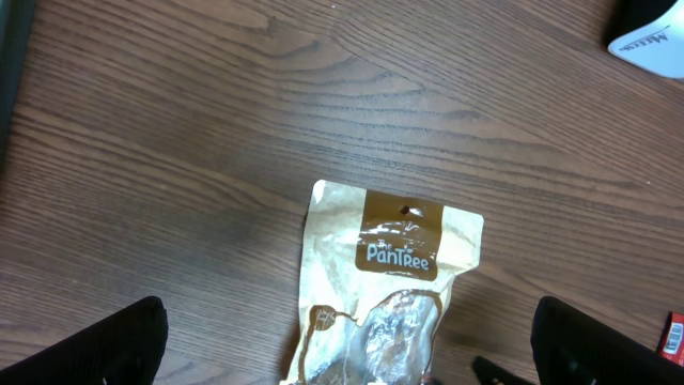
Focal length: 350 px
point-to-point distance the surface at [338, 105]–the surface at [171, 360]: 25 cm
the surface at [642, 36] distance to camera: 27 cm
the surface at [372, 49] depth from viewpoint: 27 cm
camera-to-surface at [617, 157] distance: 32 cm
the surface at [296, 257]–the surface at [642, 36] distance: 33 cm
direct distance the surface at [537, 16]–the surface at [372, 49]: 14 cm
